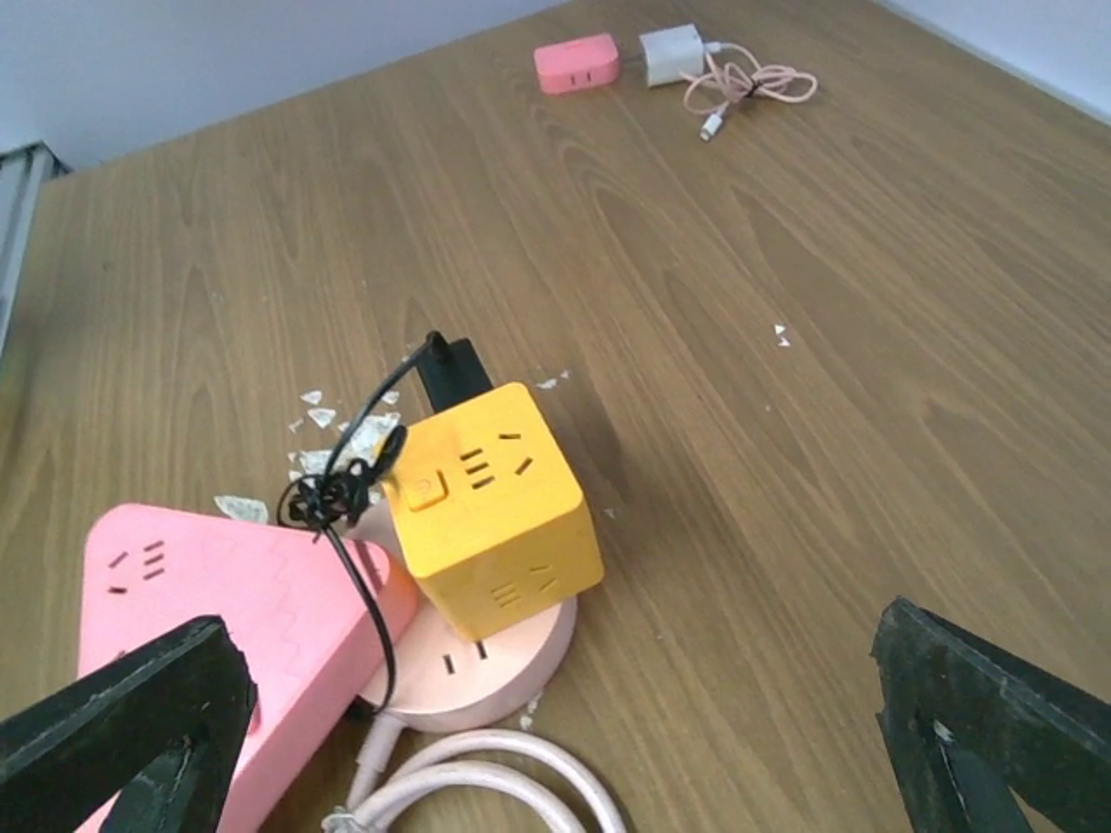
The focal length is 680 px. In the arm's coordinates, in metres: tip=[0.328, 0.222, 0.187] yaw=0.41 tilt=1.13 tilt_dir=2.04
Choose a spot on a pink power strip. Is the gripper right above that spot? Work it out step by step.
Pink power strip: at (164, 568)
Spot straight below the gripper: (628, 828)
Error right in the picture ≈ -0.168 m
Error up in the picture ≈ 0.083 m
Picture right, in the arm's axes = (cos(yaw), sin(yaw)) = (cos(0.41), sin(0.41)) = (0.917, 0.399)
Picture up, in the arm's axes = (-sin(yaw), cos(yaw)) = (-0.399, 0.917)
Move = error right × picture right + error up × picture up = -0.168 × (0.917, 0.399) + 0.083 × (-0.399, 0.917) = (-0.187, 0.009) m
New position = tip + move = (0.328, 0.222) + (-0.187, 0.009) = (0.141, 0.231) m
Length of the move = √((-0.187)² + 0.009²) = 0.187 m
Lined up (within 0.02 m)? 0.187 ≥ 0.02, so no
